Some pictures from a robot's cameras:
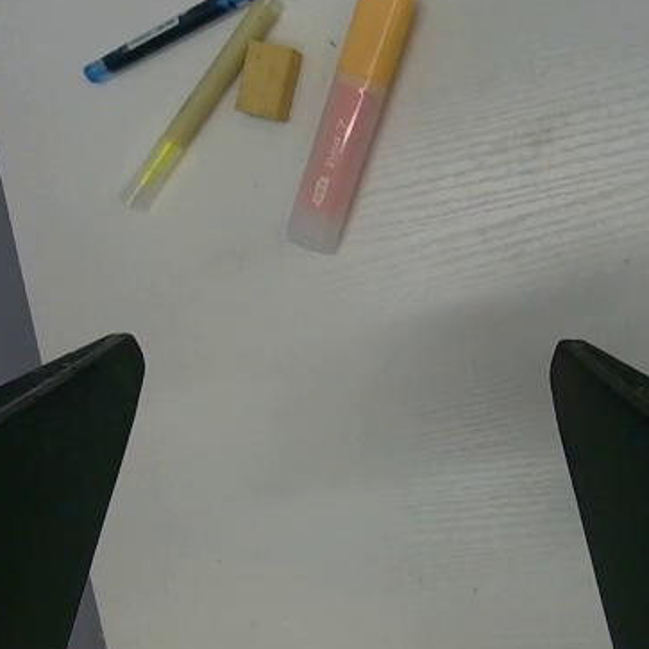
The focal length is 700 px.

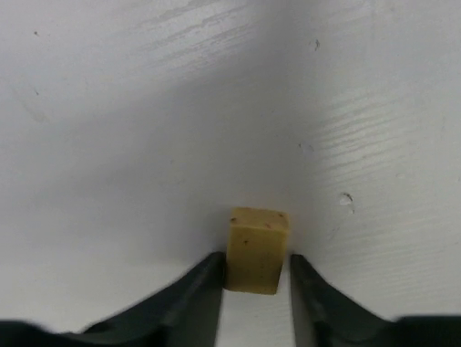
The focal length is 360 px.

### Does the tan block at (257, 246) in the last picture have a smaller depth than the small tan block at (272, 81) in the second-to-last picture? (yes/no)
Yes.

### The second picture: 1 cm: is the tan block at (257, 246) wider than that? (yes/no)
Yes.

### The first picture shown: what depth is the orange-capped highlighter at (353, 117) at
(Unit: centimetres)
29.7 cm.

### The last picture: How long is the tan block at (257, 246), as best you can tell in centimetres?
3.3 cm.

